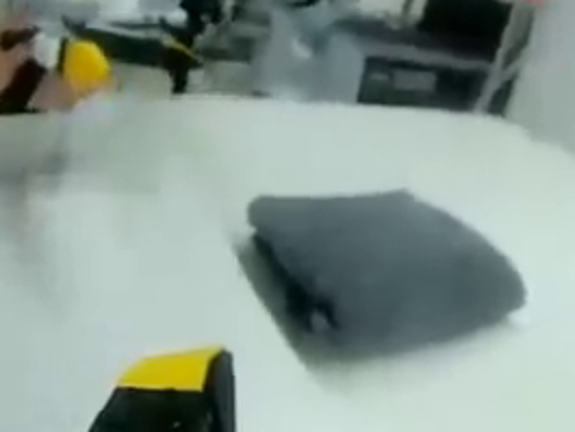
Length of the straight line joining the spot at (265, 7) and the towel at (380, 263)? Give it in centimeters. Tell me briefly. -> roughly 332.5cm
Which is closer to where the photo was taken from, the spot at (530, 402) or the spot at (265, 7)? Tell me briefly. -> The spot at (530, 402), by the look of it.
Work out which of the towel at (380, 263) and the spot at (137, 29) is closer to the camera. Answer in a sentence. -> I'd say the towel at (380, 263).
